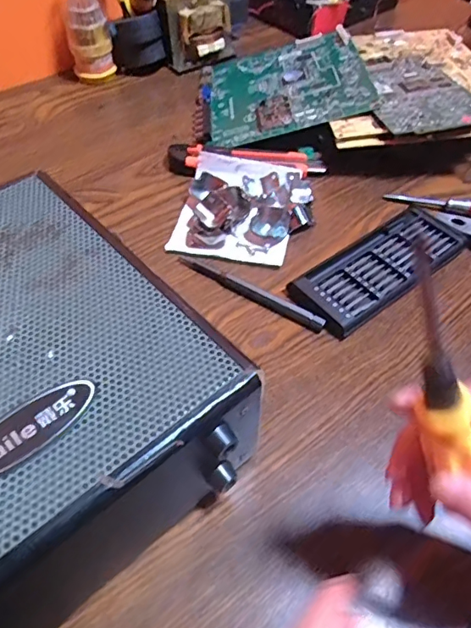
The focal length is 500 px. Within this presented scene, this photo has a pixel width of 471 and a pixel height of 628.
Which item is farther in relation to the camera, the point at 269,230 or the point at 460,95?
the point at 460,95

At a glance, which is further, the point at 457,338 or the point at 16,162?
the point at 16,162

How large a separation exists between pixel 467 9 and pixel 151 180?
1.815ft

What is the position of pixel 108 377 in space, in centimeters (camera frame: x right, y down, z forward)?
(-6.4, 3.2, 25.4)

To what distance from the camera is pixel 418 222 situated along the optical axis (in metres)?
0.449

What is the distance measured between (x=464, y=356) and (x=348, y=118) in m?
0.264

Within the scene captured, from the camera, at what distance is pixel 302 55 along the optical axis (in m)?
0.593

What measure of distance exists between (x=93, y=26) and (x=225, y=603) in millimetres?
586

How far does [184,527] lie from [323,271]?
226 millimetres

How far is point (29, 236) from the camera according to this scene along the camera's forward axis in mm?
315

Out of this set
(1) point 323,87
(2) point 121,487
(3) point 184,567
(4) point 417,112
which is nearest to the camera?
(2) point 121,487

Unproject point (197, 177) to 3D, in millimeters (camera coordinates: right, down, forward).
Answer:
(-36, -131, 482)

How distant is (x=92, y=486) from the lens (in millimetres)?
217

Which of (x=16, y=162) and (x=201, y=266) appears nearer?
(x=201, y=266)

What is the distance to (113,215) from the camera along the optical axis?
471 millimetres

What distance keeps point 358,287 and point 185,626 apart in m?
0.265

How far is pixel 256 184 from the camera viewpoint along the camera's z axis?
1.591 ft

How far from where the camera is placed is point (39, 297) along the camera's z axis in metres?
0.286

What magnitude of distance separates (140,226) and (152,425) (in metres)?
0.265

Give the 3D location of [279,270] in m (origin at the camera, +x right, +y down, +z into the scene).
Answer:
(0.038, -0.037, 0.427)

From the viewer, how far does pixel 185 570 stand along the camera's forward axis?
0.931 feet

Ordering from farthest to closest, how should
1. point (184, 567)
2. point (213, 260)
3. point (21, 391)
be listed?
point (213, 260) > point (184, 567) > point (21, 391)

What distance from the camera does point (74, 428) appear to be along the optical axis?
0.769 ft
